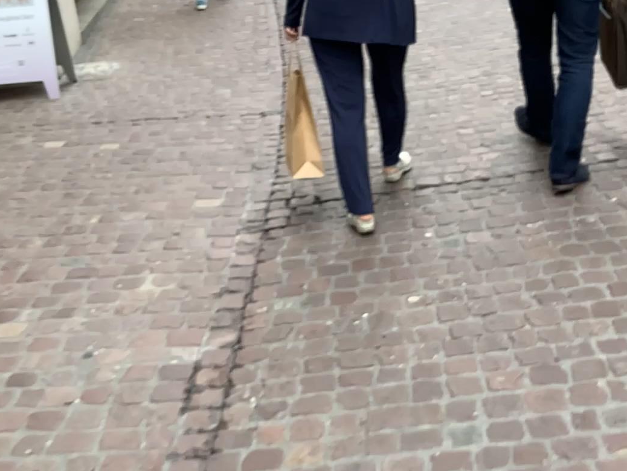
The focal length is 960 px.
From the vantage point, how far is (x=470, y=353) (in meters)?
2.72

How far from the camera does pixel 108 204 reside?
4.27 m

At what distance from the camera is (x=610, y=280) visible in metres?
2.96

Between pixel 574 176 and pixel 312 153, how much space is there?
1.28m

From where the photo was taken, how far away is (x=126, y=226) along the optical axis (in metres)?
4.00

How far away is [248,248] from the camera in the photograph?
3.68 meters

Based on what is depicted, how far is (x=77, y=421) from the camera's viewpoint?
2.69 metres

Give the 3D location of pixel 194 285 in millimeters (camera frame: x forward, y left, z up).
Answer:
(3430, 416, -173)

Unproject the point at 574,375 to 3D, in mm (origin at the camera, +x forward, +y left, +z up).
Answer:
(2518, -685, -368)

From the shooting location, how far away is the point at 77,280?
3.55 metres

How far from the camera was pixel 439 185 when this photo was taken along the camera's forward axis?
3975 mm

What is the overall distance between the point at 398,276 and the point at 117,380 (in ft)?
3.23

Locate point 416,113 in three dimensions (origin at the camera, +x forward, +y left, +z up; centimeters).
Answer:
(491, -53, 63)

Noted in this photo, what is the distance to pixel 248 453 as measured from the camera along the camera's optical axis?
246 cm
